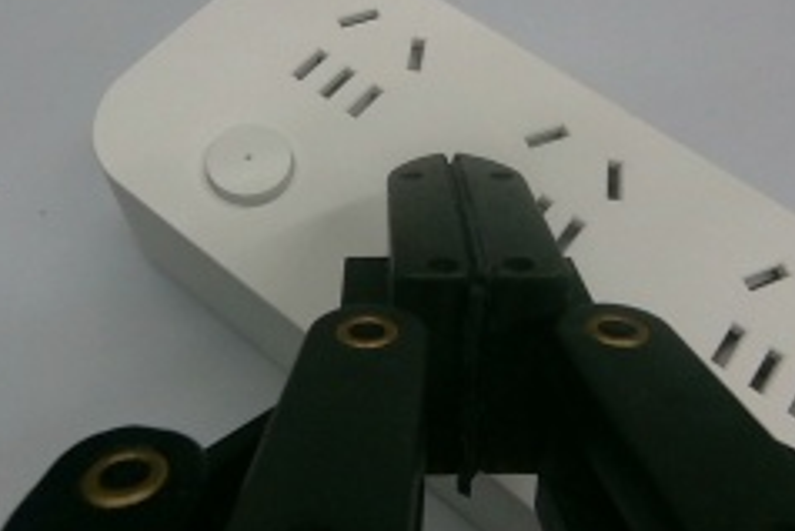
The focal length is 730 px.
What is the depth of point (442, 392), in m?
0.084
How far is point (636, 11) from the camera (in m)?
0.181
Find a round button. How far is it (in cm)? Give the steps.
Position in the image: (248, 155)
Edge pixels: (205, 165), (292, 165)
Size in the image = 292 − 205 = 87 px
True size ≈ 1.4 cm
Depth = focal length × true size ÷ size in the image = 730 × 1.4 ÷ 87 = 11.7 cm
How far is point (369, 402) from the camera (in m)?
0.066
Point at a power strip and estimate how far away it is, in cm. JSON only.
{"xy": [325, 78], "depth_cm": 12.9}
